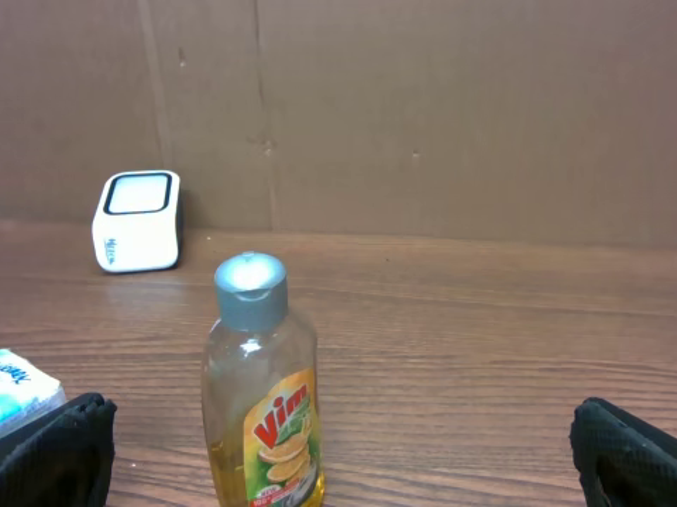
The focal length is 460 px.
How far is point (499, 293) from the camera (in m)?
0.49
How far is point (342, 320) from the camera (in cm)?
44.6
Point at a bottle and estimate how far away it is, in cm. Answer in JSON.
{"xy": [260, 365], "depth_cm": 20.4}
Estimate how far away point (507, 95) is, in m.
0.54
